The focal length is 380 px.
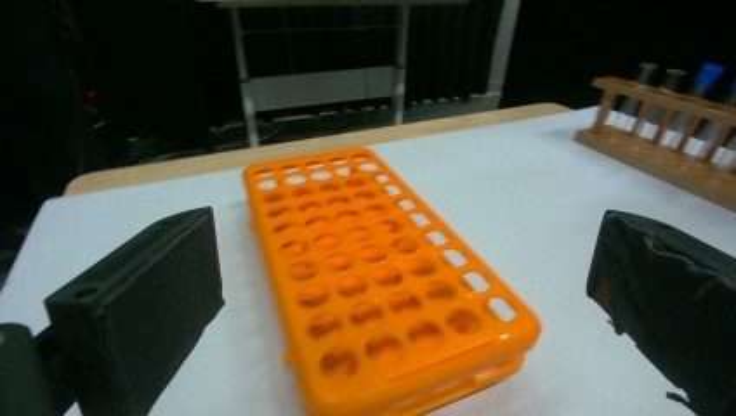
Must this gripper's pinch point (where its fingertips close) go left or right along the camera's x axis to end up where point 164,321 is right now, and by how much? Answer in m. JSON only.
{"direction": "left", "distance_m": 0.047}

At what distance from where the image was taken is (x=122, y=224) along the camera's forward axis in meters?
0.339

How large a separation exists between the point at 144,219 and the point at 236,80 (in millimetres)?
1875

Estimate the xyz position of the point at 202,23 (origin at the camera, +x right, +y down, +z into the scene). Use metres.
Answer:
(-0.784, -0.882, 1.779)

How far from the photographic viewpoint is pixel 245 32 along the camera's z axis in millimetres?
1721

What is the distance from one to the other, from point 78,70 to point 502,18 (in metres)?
2.431

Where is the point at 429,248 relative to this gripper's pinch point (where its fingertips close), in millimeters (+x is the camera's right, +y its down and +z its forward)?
(30, 20, 131)

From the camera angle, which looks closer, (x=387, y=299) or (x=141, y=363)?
(x=141, y=363)

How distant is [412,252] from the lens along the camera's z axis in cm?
24.0

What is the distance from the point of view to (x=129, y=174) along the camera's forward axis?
454mm

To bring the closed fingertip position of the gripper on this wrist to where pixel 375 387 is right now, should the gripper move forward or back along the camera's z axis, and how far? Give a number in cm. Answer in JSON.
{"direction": "forward", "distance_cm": 4.9}

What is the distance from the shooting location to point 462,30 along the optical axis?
95.04 inches

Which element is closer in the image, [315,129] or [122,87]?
[122,87]

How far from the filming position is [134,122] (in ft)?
5.841

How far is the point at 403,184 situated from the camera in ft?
1.029

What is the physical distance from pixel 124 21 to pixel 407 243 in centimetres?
174.4

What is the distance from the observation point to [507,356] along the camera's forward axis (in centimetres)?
18.5

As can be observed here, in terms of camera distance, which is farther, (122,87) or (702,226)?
(122,87)

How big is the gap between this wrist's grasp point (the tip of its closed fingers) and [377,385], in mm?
86

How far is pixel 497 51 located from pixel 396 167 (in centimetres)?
258.2

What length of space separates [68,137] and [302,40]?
110.2 cm

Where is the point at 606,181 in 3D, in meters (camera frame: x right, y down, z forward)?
(0.275, -0.031, 0.428)

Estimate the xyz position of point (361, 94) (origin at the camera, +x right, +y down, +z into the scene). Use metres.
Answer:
(-0.025, -0.577, 1.908)

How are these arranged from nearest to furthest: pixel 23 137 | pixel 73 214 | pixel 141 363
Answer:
pixel 141 363 < pixel 73 214 < pixel 23 137

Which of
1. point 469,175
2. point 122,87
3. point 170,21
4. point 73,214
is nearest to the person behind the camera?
point 73,214

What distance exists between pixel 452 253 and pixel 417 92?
2.374 meters

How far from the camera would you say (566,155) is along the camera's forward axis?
487 millimetres
